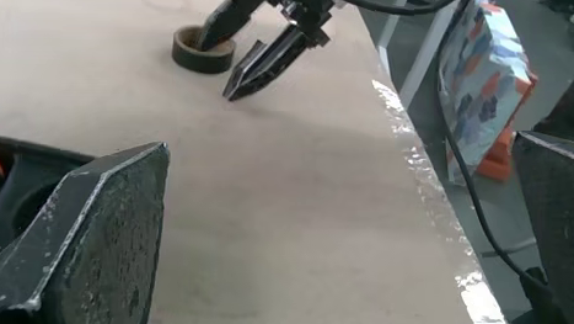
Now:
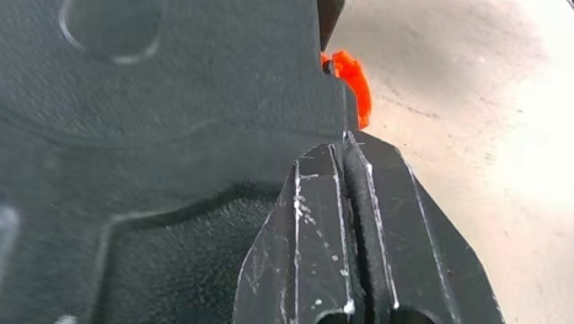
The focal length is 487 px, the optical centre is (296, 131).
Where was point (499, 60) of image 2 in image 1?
[331, 221]
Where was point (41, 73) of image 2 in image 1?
out of view
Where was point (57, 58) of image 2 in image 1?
out of view
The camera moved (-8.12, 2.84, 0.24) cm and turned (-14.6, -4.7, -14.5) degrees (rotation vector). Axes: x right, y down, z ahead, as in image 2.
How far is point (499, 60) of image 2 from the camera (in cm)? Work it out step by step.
Match in image 1: (331, 221)
Lens distortion: small
With the camera's turn undone = (331, 221) rotated by (14.6, 4.7, 14.5) degrees = (362, 108)
Shift in x = 362 - 499 = -137 px
Pixels from centre = 362 - 296 = 66 px
Depth = (focal length * move right - pixels from centre * move ahead) / shift = (487 * (-8.12) - 66 * 0.24) / (-137) = (-3954.44 - 15.84) / (-137) = -3970.28 / (-137) = 29.0 cm
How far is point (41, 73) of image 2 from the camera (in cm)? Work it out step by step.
Match in image 1: out of view, so can't triangulate
Depth ~ 9.8 cm
